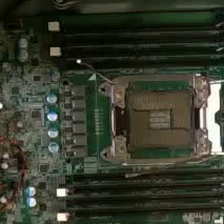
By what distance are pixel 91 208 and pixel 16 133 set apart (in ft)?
0.300

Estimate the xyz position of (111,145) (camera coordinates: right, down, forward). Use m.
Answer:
(-0.001, 0.029, 0.358)

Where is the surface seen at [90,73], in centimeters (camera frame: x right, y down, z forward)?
(-2.0, -3.3, 36.1)

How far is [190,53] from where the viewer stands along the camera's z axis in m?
0.372

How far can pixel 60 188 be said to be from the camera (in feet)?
1.098

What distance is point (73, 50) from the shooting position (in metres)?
0.357

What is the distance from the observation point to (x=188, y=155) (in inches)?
14.37

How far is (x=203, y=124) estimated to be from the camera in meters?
0.364

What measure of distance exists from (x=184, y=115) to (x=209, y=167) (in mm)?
51

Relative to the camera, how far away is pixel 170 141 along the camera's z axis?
36.4 cm

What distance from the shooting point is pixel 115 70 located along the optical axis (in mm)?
365

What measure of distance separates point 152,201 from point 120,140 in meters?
0.060

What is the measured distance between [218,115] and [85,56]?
12.2cm

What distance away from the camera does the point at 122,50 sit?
0.365 metres

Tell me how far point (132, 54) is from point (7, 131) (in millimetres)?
124

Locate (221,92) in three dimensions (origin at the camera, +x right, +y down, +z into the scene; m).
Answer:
(0.091, -0.015, 0.367)

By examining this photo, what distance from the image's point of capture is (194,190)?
363mm

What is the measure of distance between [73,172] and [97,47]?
0.352ft
